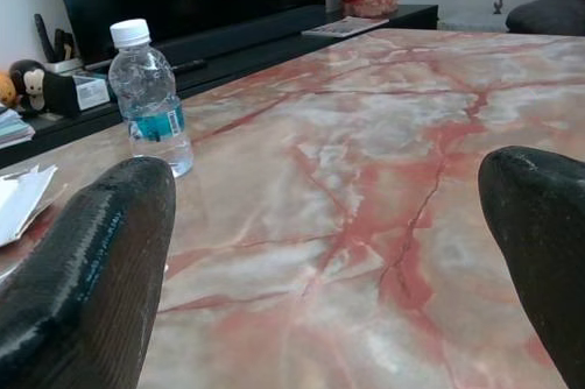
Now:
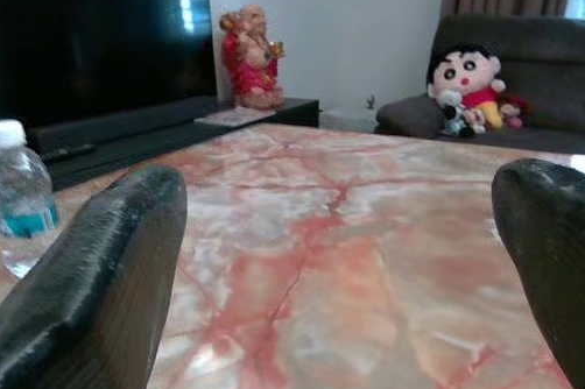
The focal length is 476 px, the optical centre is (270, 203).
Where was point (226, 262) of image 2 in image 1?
[355, 169]
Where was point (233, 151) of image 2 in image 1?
[351, 58]
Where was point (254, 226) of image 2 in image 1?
[382, 133]
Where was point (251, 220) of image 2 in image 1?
[378, 127]
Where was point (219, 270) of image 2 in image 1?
[348, 177]
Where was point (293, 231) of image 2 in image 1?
[426, 138]
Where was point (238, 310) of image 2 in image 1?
[372, 217]
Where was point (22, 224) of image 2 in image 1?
[152, 126]
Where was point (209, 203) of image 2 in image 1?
[330, 110]
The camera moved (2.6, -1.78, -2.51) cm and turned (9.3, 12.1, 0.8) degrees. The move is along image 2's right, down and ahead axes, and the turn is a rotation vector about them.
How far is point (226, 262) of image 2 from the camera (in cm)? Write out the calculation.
In image 1: (355, 169)
Lens distortion: small
With the camera's turn undone = (355, 169) rotated by (-9.3, -12.1, -0.8) degrees = (253, 246)
Shift in x = 253 - 226 = 27 px
Pixels from centre = 253 - 270 = -17 px
Depth = (focal length × move right - pixels from centre × move ahead) / shift = (476 × 2.6 - (-17) × (-2.51)) / 27 = (1237.6 - 42.67) / 27 = 1194.93 / 27 = 44.3 cm
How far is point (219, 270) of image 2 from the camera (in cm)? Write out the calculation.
In image 1: (348, 177)
Lens distortion: small
With the camera's turn undone = (348, 177) rotated by (-9.3, -12.1, -0.8) degrees = (247, 254)
Shift in x = 247 - 219 = 28 px
Pixels from centre = 247 - 270 = -23 px
Depth = (focal length × move right - pixels from centre × move ahead) / shift = (476 × 2.6 - (-23) × (-2.51)) / 28 = (1237.6 - 57.73) / 28 = 1179.87 / 28 = 42.1 cm
